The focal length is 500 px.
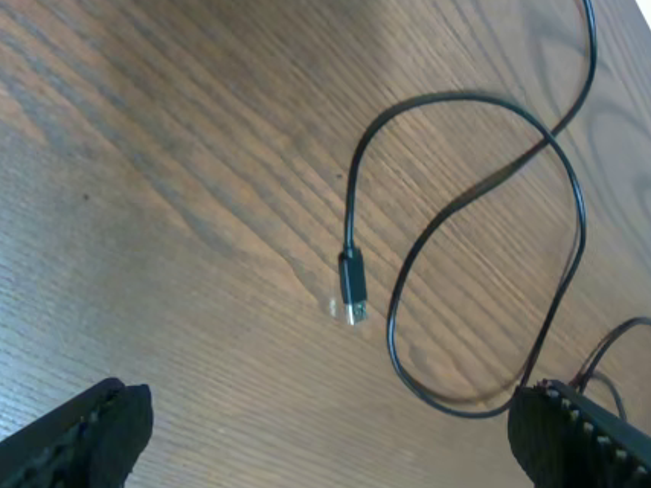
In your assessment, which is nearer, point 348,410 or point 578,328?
point 348,410

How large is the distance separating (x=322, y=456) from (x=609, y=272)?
309 millimetres

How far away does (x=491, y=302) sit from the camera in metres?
0.37

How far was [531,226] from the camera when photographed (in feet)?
1.23

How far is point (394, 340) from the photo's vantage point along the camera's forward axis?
32.2 centimetres

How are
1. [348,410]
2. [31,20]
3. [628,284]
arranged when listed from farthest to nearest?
[628,284]
[348,410]
[31,20]

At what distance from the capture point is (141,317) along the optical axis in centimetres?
23.9

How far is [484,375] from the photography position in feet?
1.23

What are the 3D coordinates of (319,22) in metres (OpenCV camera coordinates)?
(-0.003, -0.118, 0.261)

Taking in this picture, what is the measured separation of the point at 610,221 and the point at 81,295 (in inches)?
16.48

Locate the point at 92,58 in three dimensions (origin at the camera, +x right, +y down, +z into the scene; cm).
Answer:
(-10.0, -7.9, 21.1)

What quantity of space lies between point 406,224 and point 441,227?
0.03 m

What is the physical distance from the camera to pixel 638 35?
409mm

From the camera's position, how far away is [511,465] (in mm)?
412

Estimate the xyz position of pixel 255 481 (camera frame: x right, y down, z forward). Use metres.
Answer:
(-0.040, 0.137, 0.288)

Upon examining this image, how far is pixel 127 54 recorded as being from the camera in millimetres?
217

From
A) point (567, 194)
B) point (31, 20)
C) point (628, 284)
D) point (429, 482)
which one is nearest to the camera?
point (31, 20)

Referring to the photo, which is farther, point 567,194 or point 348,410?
point 567,194

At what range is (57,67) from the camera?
0.672 feet

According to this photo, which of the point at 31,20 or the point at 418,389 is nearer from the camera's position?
the point at 31,20

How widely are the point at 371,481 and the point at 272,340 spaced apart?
0.438 feet

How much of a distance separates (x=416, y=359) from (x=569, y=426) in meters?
0.26

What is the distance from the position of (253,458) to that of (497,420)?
0.684 ft
